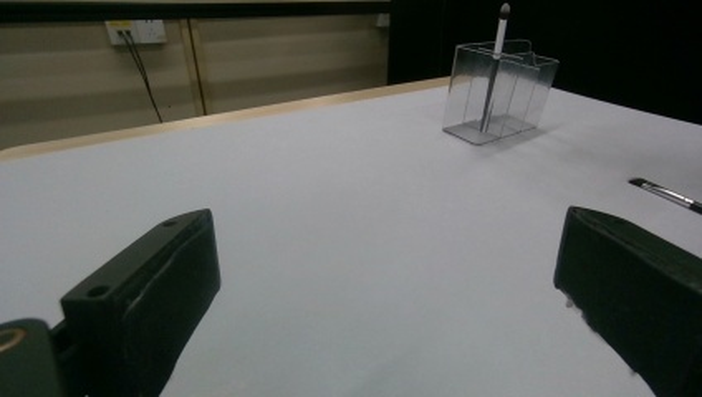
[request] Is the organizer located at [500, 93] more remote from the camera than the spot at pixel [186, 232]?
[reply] yes
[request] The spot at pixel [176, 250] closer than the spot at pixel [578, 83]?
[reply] yes
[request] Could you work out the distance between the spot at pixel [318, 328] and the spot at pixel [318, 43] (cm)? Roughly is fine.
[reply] 166 cm
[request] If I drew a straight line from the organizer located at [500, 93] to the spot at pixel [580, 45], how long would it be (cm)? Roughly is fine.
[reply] 73 cm
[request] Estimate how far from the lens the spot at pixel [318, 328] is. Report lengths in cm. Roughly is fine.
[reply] 20 cm
